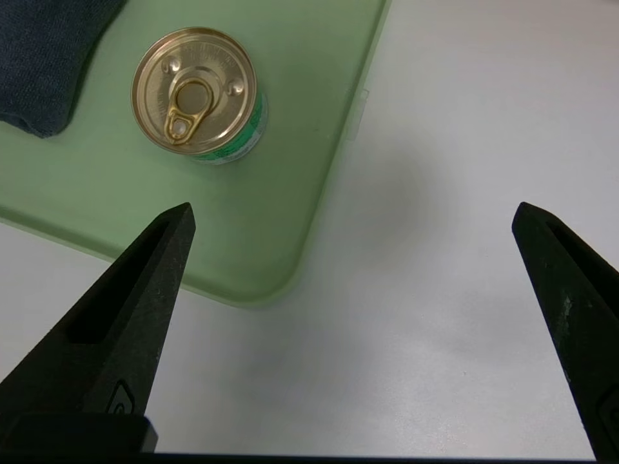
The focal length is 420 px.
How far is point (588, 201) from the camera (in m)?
0.225
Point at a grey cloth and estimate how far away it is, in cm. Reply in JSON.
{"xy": [24, 39], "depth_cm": 21.3}
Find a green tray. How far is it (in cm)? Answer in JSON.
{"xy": [78, 185], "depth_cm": 25.2}
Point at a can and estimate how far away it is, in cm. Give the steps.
Pixel: (199, 102)
Edges: (136, 121), (255, 76)
Size in the image = √((255 − 136)² + (121 − 76)²) = 127 px
Real size ≈ 6.5 cm
Depth = focal length × real size / size in the image = 420 × 6.5 / 127 = 21.5 cm
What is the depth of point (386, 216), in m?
0.235
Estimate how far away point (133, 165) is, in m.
0.250
